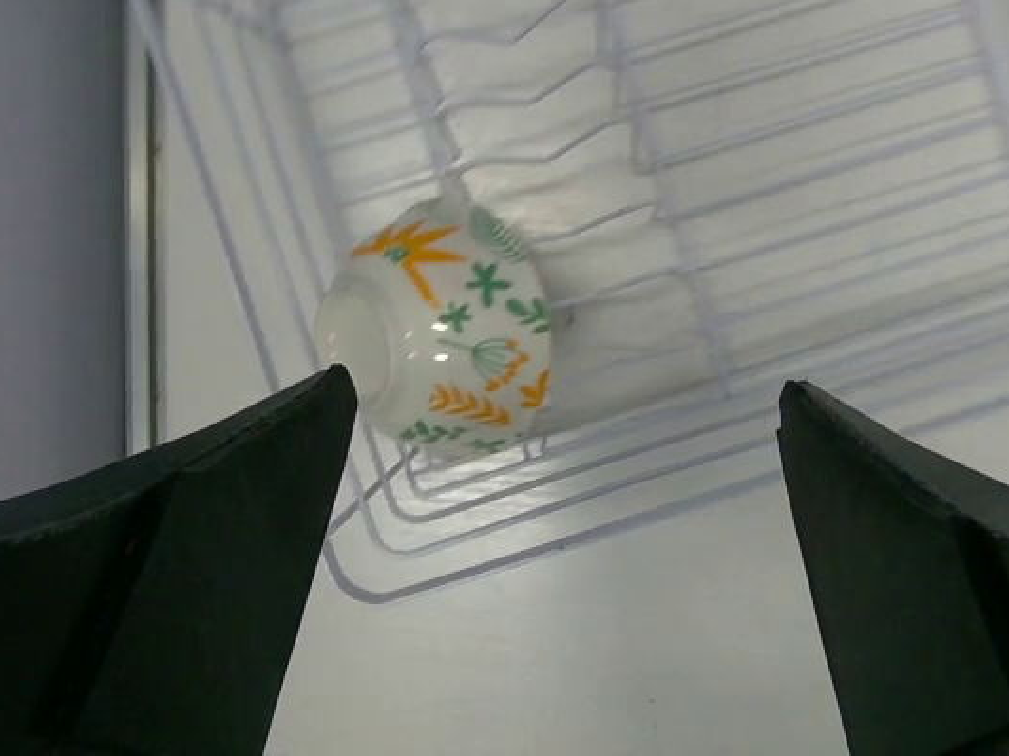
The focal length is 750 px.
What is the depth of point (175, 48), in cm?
39.6
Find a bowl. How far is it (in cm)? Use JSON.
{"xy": [437, 323], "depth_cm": 28.9}
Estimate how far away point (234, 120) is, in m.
0.397
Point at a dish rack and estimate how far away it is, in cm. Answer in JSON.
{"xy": [806, 109], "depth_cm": 40.9}
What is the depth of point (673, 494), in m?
0.418
